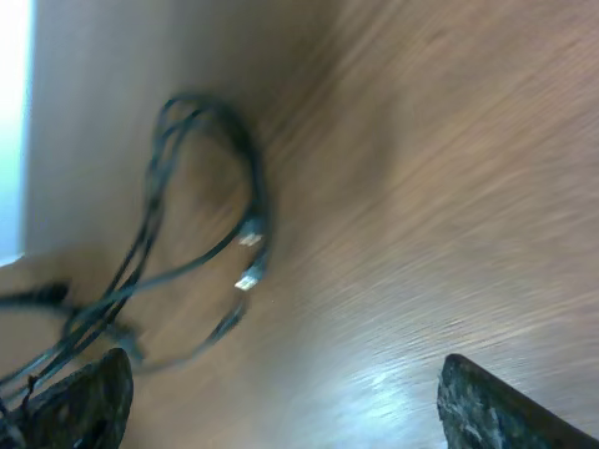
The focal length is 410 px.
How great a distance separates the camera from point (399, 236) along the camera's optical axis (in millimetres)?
262

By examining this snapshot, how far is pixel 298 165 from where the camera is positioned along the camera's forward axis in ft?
0.98

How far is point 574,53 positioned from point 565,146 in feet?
0.13

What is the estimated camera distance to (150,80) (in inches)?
15.33

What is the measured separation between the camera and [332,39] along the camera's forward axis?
249 mm

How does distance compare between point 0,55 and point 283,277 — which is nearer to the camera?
point 283,277

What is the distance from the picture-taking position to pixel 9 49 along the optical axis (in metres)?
0.55

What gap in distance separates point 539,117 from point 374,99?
3.48 inches

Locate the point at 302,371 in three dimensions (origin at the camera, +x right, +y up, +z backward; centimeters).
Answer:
(0.3, -13.6, -37.5)

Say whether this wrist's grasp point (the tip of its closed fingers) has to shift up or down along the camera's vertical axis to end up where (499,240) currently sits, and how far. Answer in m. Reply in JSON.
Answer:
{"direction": "up", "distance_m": 0.026}

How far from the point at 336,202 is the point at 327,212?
1.2 cm

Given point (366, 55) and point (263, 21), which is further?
point (263, 21)

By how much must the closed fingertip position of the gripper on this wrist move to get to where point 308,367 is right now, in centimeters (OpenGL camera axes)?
(1.1, -9.4, -27.1)

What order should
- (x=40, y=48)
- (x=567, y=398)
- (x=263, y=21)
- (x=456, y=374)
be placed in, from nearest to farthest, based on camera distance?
(x=456, y=374), (x=567, y=398), (x=263, y=21), (x=40, y=48)

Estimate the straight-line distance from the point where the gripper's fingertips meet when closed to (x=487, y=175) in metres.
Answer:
0.17

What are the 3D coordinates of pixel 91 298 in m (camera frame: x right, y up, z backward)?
(-0.380, -0.136, -0.726)

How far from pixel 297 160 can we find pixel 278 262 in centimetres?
9.6

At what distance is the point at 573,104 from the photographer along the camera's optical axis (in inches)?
7.17

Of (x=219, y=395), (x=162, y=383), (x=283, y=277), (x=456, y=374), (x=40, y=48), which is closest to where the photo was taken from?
(x=456, y=374)

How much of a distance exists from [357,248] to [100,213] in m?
0.43

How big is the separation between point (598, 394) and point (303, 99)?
0.24 meters

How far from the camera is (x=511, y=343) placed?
236 mm

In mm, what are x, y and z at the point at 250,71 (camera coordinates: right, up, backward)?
(-37, 114, -301)

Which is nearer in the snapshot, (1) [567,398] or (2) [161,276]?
(1) [567,398]

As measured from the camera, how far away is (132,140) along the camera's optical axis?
17.61 inches

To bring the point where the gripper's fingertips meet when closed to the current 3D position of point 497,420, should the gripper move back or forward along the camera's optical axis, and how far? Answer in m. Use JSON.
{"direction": "back", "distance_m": 0.024}

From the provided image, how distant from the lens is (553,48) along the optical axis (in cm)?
18.0
